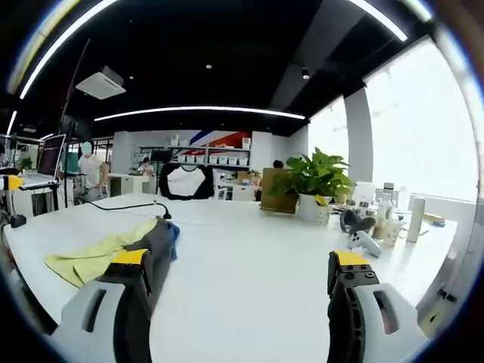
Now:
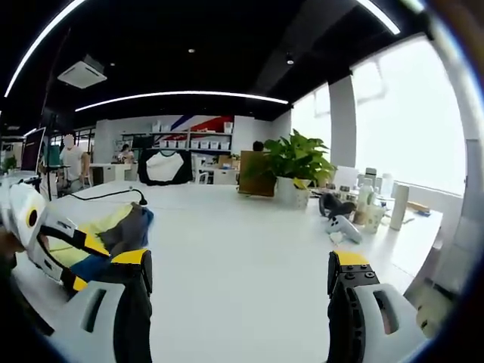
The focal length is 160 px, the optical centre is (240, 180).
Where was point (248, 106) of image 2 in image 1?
[265, 121]
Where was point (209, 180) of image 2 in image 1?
[227, 195]
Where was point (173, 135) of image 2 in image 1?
[191, 150]
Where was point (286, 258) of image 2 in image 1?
[312, 272]
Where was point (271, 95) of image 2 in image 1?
[288, 110]
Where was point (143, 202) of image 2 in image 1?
[167, 216]
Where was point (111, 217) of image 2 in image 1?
[137, 230]
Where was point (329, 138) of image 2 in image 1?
[347, 153]
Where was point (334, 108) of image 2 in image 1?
[350, 122]
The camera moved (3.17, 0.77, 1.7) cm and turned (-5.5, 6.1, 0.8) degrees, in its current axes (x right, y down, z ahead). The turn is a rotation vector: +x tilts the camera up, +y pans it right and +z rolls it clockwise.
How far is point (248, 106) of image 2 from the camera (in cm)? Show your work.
Same point in image 1: (265, 121)
Lens distortion: too large to triangulate
Estimated depth ≈ 481.9 cm
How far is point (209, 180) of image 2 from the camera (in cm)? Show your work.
Same point in image 1: (227, 195)
Lens distortion: small
With the camera's turn undone = (227, 195) rotated by (5.5, -6.1, -0.8) degrees = (210, 180)
Disparity in x = 210 − 209 = 1 px, too small to triangulate
Estimated depth ≈ 299.8 cm
